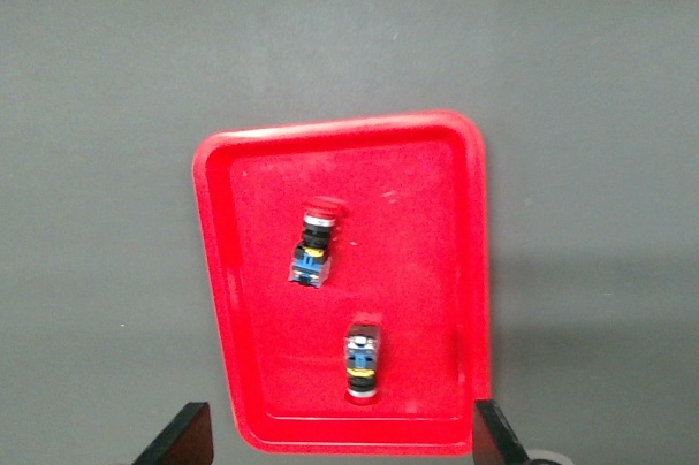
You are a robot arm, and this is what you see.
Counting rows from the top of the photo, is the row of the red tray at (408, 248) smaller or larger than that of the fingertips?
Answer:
Smaller
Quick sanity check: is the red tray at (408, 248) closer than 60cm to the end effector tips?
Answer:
Yes
